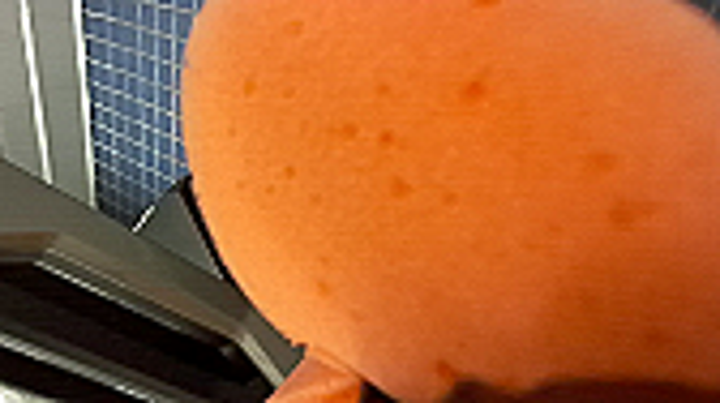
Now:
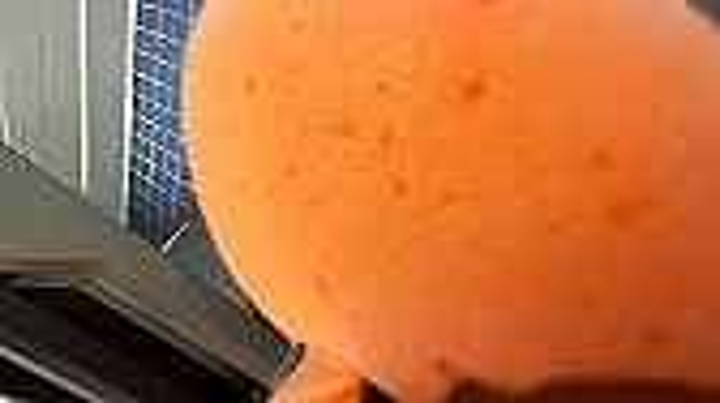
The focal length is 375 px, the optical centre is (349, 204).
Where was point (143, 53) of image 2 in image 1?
[94, 38]
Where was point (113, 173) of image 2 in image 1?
[75, 165]
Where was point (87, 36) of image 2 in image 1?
[31, 23]
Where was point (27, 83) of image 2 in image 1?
out of view
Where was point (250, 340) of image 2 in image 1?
[218, 299]
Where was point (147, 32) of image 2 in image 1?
[93, 15]
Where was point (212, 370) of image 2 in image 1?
[183, 330]
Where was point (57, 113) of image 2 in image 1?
[7, 108]
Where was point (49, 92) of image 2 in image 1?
out of view
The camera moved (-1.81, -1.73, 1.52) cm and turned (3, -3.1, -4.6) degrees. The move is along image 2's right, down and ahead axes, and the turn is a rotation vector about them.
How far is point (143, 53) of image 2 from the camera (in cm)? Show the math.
Match in image 1: (94, 38)
Lens distortion: small
With the camera's turn undone = (94, 38) rotated by (-3, 3.1, 4.6) degrees = (140, 48)
Parallax in y = 48 − 53 = -5 px, too small to triangulate
Depth ≈ 87.0 cm
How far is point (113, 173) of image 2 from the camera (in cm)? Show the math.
Match in image 1: (75, 165)
Lens distortion: small
With the camera's turn undone = (75, 165) rotated by (-3, 3.1, 4.6) degrees = (109, 166)
Parallax in y = 166 − 173 = -7 px, too small to triangulate
Depth ≈ 98.8 cm
